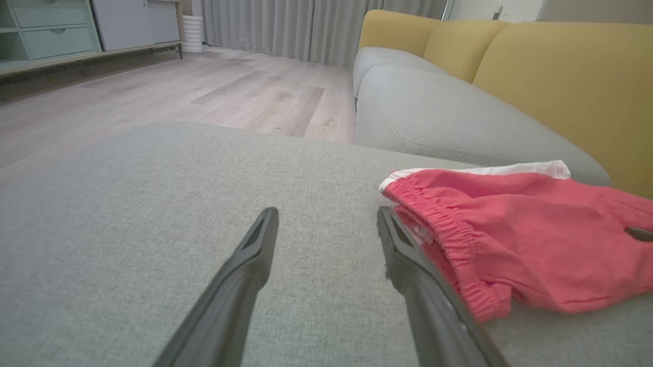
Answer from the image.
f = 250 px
Estimate the camera's range to point <242, 81>.
Answer:
about 198cm
Estimate the camera's range to point <245, 46>.
Answer:
about 325cm
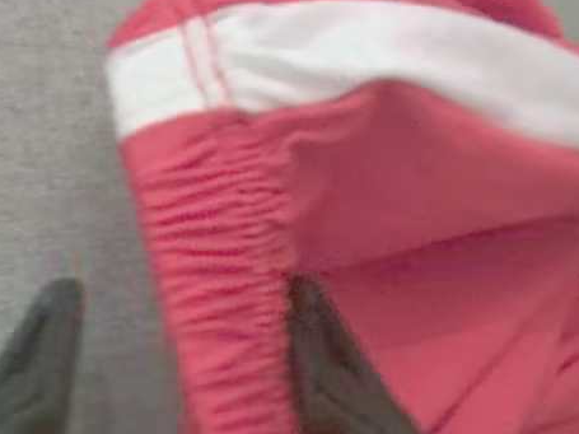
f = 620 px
Estimate the camera's range to point <116, 255>.
Answer:
about 12cm
Estimate the camera's range to point <578, 74>.
Answer:
about 11cm
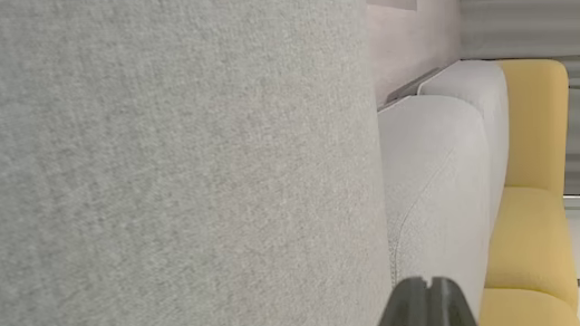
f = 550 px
Estimate the camera's range to point <437, 141>.
Answer:
about 105cm
Estimate the camera's range to point <444, 35>.
Answer:
about 294cm
